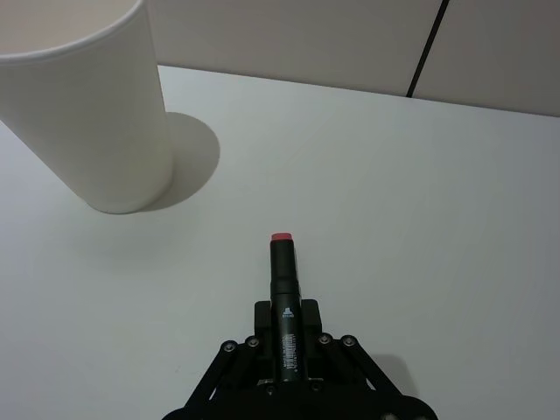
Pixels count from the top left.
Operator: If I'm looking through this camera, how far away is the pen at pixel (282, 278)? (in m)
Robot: 0.169 m
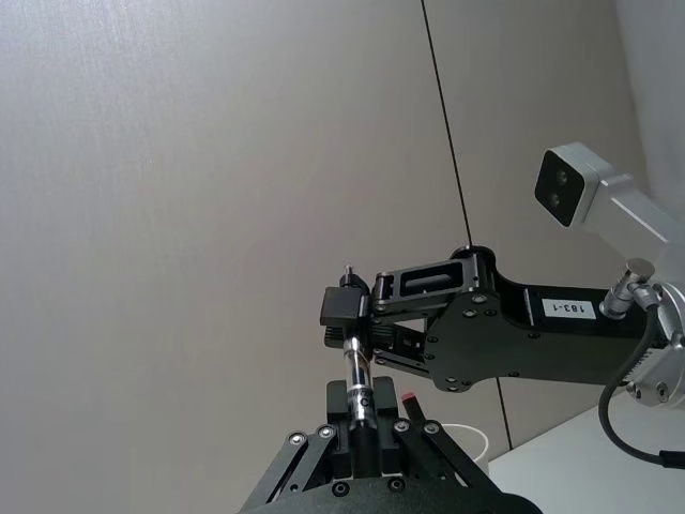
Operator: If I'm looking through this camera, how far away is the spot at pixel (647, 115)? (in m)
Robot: 0.663 m
